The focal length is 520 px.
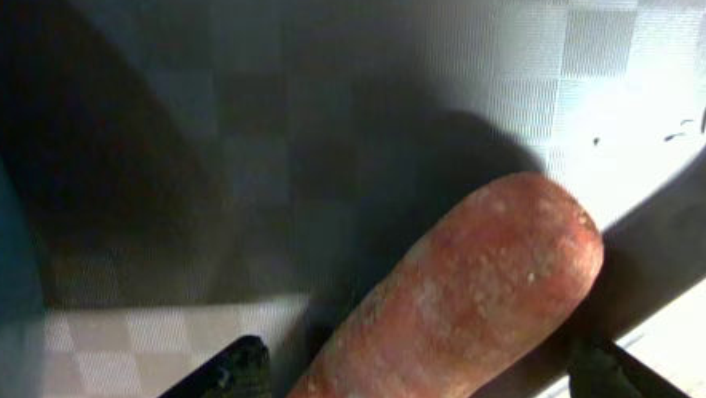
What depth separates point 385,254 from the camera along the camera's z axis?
0.356ft

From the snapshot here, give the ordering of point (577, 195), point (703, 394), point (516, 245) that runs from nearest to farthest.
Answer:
point (516, 245), point (577, 195), point (703, 394)

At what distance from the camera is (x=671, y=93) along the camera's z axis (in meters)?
0.090

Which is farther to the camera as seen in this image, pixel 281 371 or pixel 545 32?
pixel 281 371

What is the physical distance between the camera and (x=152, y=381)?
12.6 cm

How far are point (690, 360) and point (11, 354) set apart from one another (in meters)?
0.137

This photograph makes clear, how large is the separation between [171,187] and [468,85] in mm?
60

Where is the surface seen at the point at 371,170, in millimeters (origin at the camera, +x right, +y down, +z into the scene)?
(4, -6, 101)

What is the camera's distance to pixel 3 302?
7.9cm

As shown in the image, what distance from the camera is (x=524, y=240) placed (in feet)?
0.258

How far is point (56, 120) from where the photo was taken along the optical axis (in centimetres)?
10.1

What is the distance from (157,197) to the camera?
10.6cm

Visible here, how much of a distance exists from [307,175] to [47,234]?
0.177 ft

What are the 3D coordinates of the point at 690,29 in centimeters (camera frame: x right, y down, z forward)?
(6.1, -3.0, 8.5)

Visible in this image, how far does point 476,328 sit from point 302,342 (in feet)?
0.161

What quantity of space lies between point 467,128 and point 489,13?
0.021 metres

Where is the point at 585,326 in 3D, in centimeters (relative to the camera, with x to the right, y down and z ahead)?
(4.7, 2.6, 10.0)

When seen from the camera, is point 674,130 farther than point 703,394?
No

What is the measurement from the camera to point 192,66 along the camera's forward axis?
9.5 cm

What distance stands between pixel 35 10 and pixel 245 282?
0.203ft

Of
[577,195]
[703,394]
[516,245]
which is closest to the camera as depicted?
[516,245]

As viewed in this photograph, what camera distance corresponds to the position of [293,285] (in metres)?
0.113
